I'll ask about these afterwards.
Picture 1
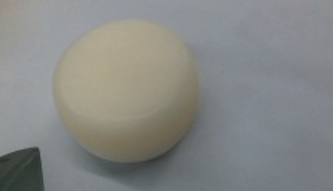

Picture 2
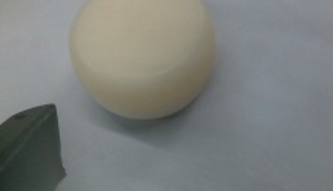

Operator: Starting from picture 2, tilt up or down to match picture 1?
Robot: Up
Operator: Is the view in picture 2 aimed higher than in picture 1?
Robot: No
